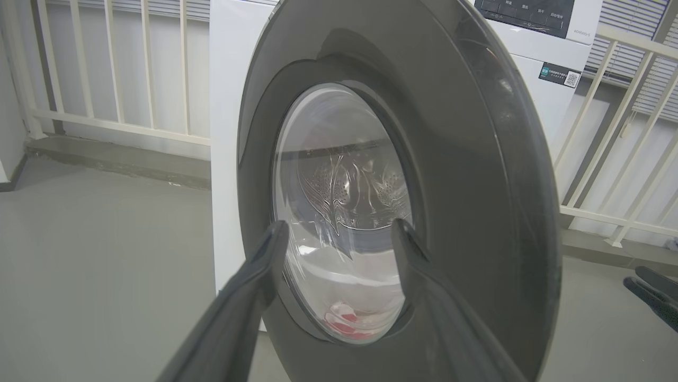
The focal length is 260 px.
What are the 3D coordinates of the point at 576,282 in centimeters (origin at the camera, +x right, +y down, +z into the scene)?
(103.9, 42.4, 108.0)

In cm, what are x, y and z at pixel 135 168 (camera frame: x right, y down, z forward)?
(-101.4, -8.4, 126.6)

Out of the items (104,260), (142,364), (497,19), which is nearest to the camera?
(497,19)

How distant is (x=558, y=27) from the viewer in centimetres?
37.9

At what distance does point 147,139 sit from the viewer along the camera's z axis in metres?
1.358

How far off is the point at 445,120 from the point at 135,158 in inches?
63.85

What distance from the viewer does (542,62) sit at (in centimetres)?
38.9

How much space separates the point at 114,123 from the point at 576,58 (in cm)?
175.6

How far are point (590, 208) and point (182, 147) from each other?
2.301 m

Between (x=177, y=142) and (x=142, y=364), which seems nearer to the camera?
(x=142, y=364)

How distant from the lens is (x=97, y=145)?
53.69 inches

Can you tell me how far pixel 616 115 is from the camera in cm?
119.4

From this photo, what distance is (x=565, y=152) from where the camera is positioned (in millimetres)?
1275

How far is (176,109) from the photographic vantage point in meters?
1.262

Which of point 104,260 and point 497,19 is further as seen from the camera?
point 104,260

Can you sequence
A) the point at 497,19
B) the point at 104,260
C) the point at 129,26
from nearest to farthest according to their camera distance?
the point at 497,19, the point at 104,260, the point at 129,26

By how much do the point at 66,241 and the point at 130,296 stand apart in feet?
1.288

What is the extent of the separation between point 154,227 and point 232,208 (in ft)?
2.252

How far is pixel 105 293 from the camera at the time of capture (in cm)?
67.3

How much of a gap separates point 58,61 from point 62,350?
139.9 centimetres

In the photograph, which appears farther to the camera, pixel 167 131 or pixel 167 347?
pixel 167 131

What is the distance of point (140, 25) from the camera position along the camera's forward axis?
1116mm

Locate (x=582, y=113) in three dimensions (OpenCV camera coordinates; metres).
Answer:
(1.175, -0.344, 1.188)
